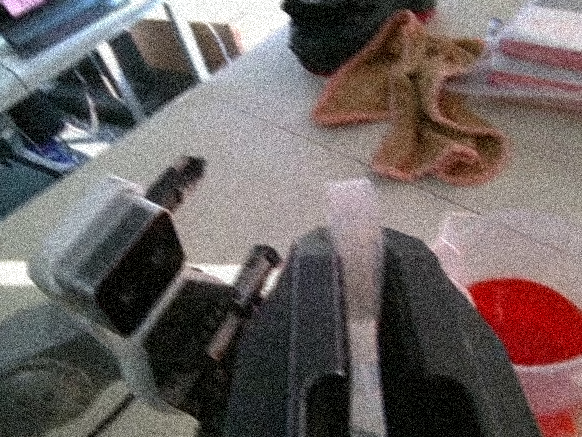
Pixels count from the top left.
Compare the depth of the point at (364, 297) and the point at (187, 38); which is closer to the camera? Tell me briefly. The closer one is the point at (364, 297).
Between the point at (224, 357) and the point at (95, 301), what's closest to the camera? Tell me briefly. The nearer one is the point at (95, 301).
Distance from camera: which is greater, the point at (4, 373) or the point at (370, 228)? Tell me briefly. I think the point at (4, 373).
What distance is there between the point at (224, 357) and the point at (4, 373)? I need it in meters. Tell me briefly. Somewhere around 0.13 m.
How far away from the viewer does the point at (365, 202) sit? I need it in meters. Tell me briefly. Close to 0.09 m.
